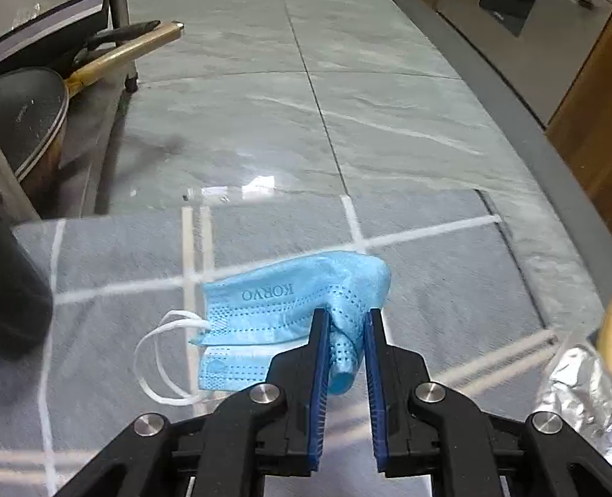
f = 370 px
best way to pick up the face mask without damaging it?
grip the folded fabric gently, avoid pulling the ear loops
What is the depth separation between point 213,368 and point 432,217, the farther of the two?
About 16.8 centimeters
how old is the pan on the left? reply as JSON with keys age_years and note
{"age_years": null, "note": "can't tell the pan's age from a photo"}
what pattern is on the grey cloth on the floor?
crossing white and beige stripes
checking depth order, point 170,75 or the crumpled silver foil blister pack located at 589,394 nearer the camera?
The crumpled silver foil blister pack located at 589,394
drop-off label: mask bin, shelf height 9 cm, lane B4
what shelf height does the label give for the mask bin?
The label gives a shelf height of 9 cm.
